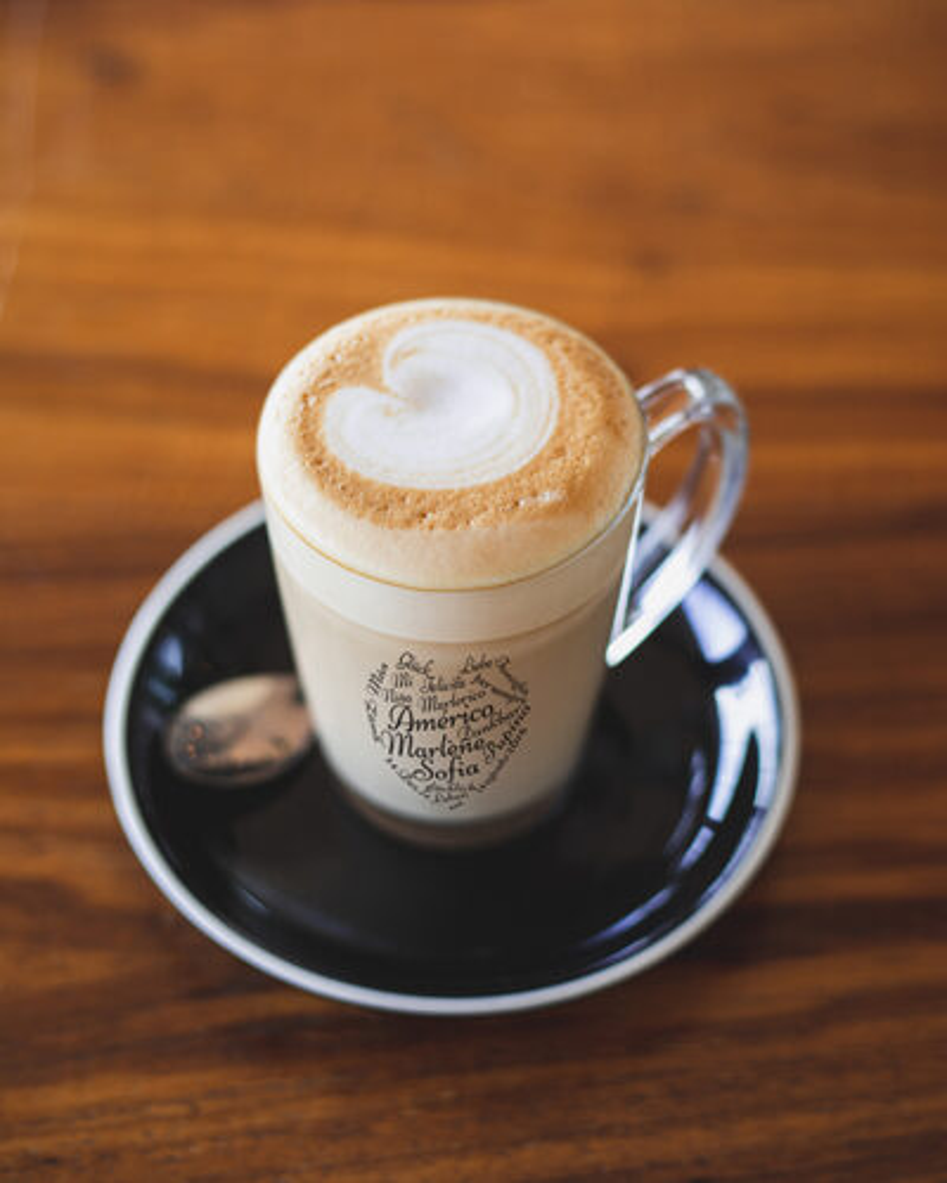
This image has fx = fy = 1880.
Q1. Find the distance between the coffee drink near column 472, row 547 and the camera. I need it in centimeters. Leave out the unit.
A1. 34.6

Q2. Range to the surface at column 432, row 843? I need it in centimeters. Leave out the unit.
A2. 41.9

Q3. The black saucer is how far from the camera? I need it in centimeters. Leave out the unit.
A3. 40.8

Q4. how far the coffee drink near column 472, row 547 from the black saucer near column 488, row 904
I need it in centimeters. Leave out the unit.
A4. 9.8

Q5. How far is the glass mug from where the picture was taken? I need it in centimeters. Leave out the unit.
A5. 36.2

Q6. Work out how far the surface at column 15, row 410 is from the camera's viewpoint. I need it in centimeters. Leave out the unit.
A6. 49.2

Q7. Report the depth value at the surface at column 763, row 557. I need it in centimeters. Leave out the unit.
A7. 47.7

